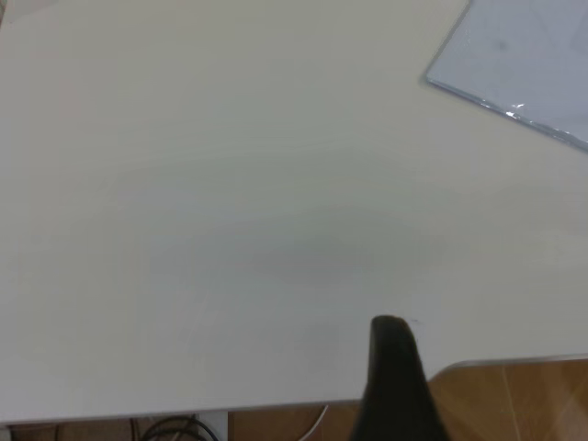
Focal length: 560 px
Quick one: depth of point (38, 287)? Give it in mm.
488
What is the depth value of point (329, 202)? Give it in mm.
522
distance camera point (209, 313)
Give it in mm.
474
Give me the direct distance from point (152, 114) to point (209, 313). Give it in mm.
223
